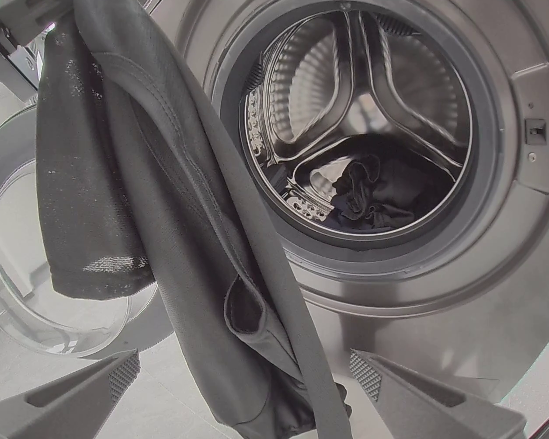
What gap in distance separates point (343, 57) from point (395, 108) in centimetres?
14.1

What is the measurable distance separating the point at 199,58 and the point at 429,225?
0.35 m

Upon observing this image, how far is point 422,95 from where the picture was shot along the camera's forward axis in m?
0.37

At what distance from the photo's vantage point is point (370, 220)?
35.5cm

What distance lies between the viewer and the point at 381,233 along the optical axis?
321 millimetres

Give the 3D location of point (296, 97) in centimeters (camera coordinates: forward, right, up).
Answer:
(49.9, 5.7, 28.2)

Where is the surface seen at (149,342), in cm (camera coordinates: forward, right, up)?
(33.5, -22.1, -22.3)

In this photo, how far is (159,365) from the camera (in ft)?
1.84

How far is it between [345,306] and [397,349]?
0.12 metres

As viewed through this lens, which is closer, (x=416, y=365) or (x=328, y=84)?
(x=416, y=365)

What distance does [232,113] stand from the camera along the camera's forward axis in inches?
11.47

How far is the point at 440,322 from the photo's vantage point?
24.8 cm

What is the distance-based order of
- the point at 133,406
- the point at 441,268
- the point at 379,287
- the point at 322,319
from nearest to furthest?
the point at 441,268
the point at 379,287
the point at 322,319
the point at 133,406

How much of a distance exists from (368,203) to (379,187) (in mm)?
32

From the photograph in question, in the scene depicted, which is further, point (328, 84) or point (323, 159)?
point (323, 159)

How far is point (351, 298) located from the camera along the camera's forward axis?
0.32 meters

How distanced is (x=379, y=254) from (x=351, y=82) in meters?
0.34

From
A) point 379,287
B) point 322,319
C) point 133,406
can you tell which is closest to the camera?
point 379,287

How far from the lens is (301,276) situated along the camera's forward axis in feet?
1.14

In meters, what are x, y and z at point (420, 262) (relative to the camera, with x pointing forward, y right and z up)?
(0.235, 0.166, -0.045)

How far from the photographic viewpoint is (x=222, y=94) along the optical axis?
0.25 metres

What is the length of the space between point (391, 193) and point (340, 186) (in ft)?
0.43
